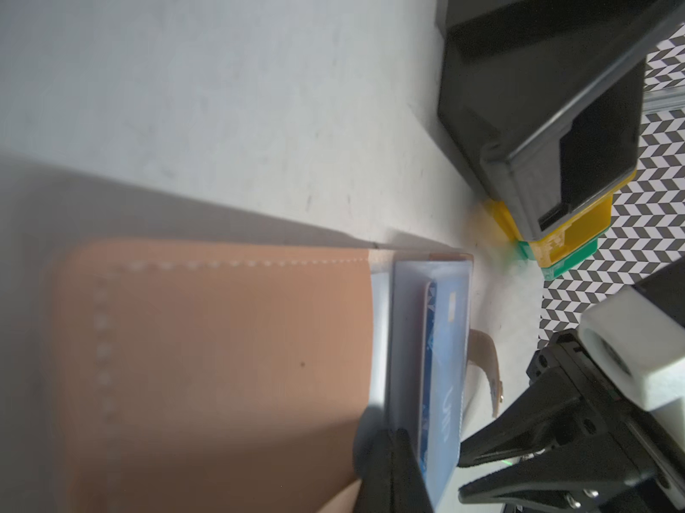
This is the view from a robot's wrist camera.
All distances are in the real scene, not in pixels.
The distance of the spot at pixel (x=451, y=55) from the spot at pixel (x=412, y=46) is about 2.9 cm.
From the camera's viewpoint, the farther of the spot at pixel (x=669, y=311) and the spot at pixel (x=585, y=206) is the spot at pixel (x=585, y=206).
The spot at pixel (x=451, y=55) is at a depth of 11.4 cm.
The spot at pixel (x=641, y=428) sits 12.4 cm from the camera.
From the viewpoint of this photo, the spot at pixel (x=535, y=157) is 9.6 cm away.
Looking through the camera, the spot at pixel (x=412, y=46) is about 9.6 cm away.
